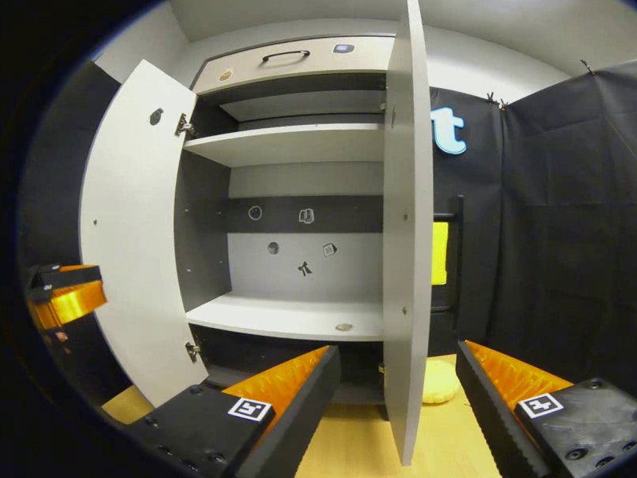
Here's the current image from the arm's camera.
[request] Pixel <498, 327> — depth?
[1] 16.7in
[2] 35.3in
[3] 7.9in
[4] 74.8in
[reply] [2] 35.3in
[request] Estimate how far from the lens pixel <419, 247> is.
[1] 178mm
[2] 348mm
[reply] [1] 178mm
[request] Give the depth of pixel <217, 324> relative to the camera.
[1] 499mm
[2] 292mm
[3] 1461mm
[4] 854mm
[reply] [1] 499mm
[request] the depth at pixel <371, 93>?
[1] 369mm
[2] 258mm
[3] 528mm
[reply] [3] 528mm
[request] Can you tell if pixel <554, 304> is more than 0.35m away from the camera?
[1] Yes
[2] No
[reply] [1] Yes
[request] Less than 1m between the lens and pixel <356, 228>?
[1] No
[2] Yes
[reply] [2] Yes
